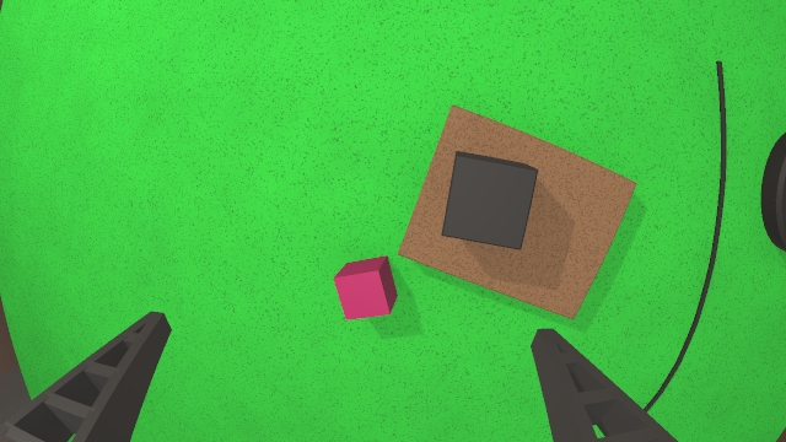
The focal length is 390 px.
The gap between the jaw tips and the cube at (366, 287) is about 4.3 in.
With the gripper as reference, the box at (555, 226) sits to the right.
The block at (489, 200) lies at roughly 6.1 in from the camera.
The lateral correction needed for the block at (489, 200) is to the right.
